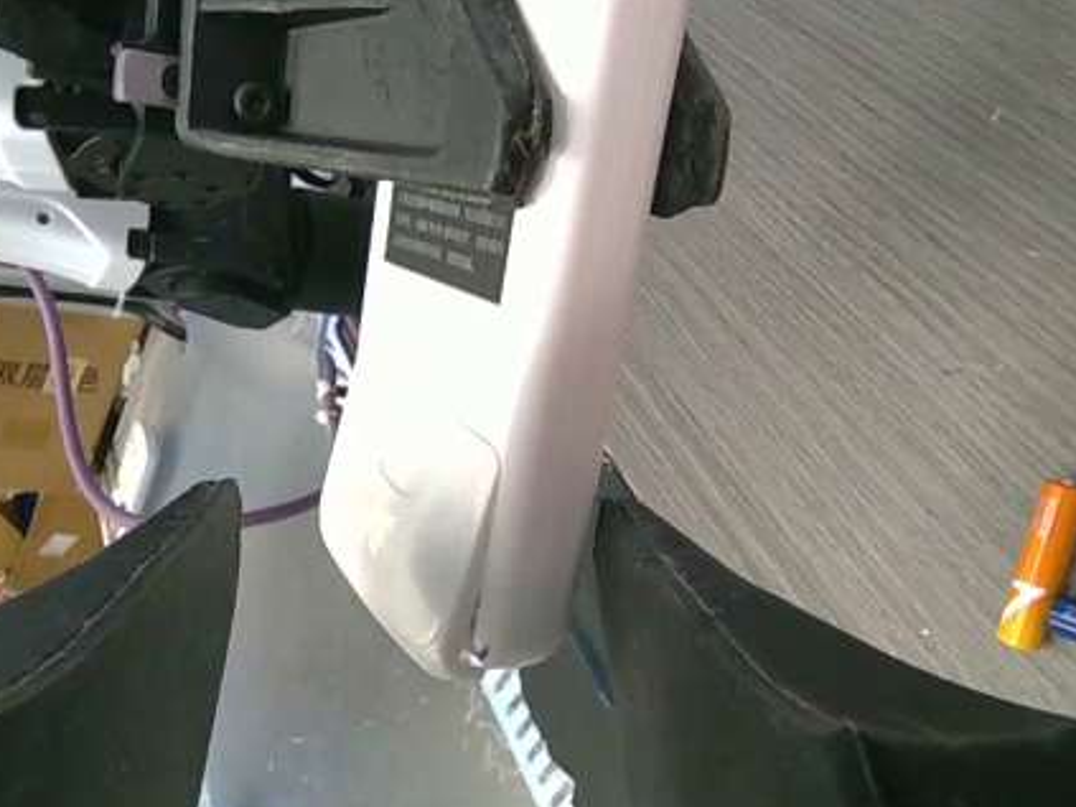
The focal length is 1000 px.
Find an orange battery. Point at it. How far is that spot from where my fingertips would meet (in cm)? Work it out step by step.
Where the fingertips would meet: at (415, 504), depth ≈ 14.9 cm
Orange battery: at (1067, 500), depth ≈ 24.0 cm
Ahead = object depth - fingertip depth = 24.0 - 14.9 = 9.1 cm
Right of the fingertips ≈ 15.7 cm
Down from the fingertips ≈ 1.0 cm
Straight-line distance = √(ahead² + right² + down²) = √(9.1² + 15.7² + 1.0²) = 18.2 cm
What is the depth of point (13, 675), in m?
0.076
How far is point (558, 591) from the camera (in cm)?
13.1
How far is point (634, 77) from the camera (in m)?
0.112
